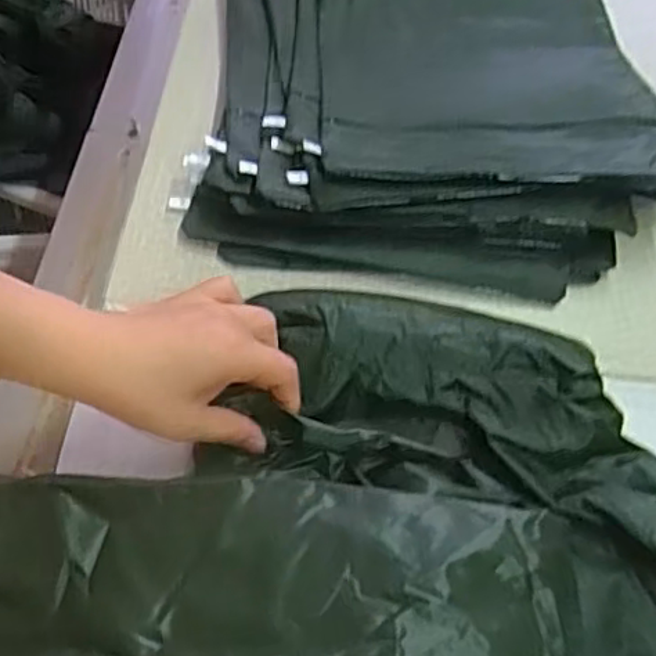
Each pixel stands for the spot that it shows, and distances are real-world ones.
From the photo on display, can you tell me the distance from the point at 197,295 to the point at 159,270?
10.3cm

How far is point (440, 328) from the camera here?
0.467 meters

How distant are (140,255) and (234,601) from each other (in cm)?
25.4

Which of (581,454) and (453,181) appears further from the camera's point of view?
(453,181)

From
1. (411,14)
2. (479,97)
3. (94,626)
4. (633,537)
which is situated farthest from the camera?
(411,14)

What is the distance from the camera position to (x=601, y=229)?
0.554 m

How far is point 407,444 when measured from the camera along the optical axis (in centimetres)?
45.0

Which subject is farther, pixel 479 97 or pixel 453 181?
pixel 479 97

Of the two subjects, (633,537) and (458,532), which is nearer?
(458,532)

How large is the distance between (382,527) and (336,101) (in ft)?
1.126

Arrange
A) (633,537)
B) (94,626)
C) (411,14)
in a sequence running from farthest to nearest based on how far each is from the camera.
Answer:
(411,14)
(633,537)
(94,626)

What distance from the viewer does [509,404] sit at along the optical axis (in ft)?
1.515

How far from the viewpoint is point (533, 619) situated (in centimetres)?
37.0

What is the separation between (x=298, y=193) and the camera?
1.755 feet

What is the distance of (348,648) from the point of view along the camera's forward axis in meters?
0.347

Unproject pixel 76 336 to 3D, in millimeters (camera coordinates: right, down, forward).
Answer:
(-122, 4, 377)

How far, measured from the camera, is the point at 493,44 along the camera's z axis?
0.686 meters

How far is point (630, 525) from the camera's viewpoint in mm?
436

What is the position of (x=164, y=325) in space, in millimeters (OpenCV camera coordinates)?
(-86, -1, 409)

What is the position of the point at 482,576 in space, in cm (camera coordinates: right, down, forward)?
(7.0, 11.3, 36.9)

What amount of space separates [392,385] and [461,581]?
0.130 m

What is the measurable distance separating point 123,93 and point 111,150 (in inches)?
2.37

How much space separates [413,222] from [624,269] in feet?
0.521
